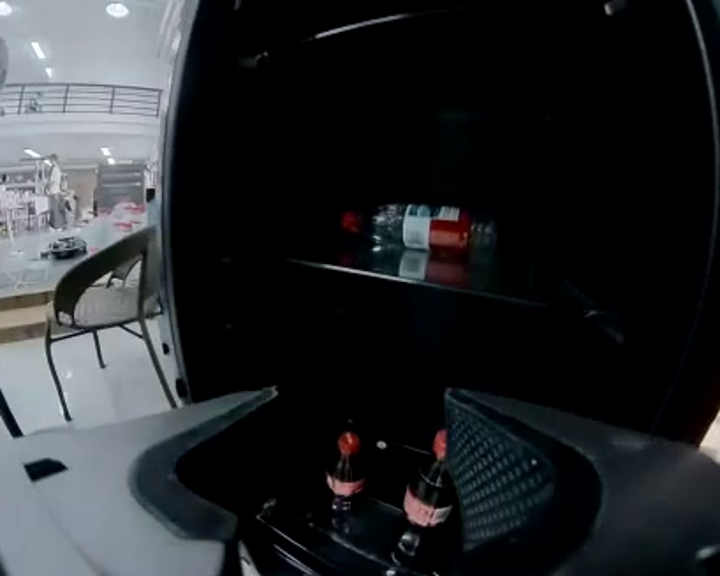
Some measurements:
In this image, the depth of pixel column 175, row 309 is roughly 21.0 cm.
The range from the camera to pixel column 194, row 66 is 16.4 cm.
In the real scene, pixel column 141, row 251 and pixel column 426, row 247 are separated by 80.8 cm, point to point.
